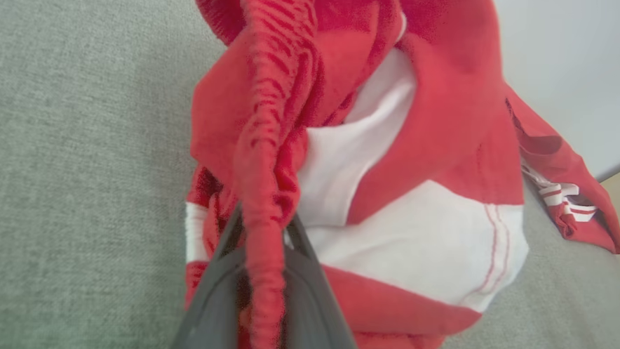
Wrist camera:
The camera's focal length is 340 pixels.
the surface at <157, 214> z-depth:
10.9 centimetres.
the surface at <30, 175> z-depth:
9.1 centimetres.
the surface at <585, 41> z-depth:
69.9 centimetres.
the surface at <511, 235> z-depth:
13.0 centimetres.
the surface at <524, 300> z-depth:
22.6 centimetres.
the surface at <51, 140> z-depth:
10.1 centimetres.
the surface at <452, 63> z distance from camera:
11.7 centimetres.
